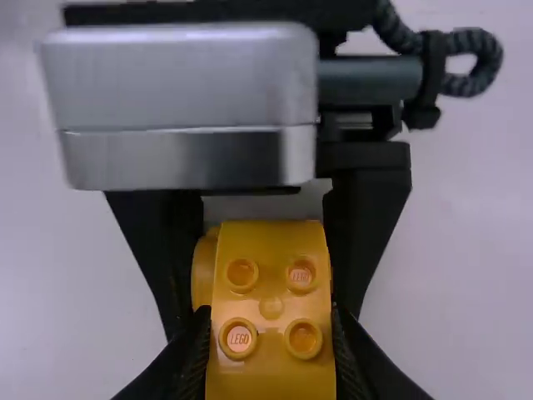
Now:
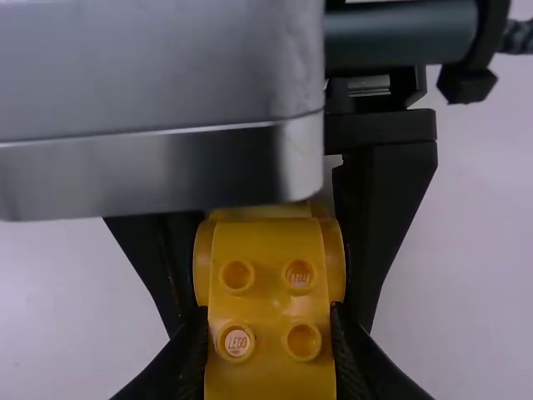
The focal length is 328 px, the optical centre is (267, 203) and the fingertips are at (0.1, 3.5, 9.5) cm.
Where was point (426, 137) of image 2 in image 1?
[402, 164]
